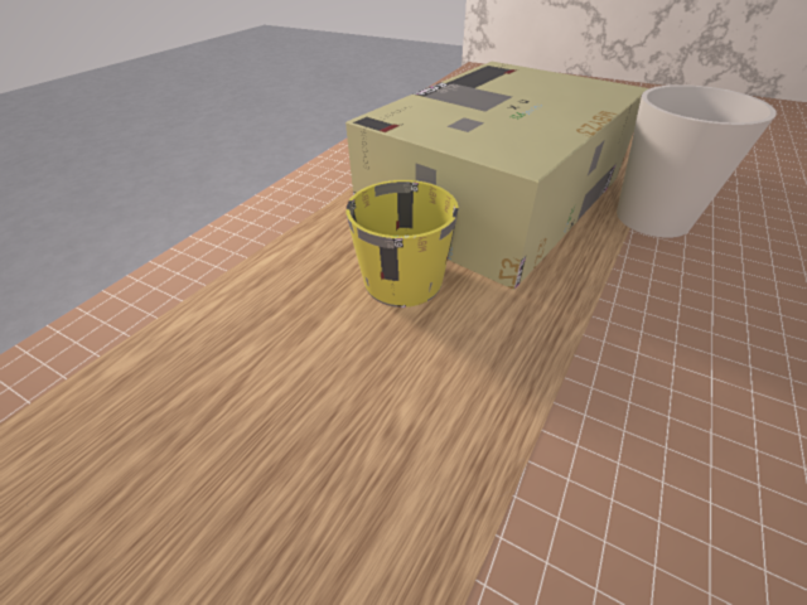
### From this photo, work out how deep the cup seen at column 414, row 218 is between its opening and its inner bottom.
0.052 meters

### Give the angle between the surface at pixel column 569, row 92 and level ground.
0 deg

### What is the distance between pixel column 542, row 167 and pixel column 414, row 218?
0.088 meters

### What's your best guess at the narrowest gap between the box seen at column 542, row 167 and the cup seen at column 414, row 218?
0.004 meters

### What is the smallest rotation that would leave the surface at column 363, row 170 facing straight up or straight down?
90 deg

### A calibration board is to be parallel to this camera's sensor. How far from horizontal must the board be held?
47 deg

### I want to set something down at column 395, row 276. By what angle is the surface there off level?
83 deg

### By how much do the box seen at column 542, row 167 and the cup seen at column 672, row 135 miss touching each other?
0.008 meters

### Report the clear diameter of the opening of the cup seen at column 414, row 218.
0.061 meters

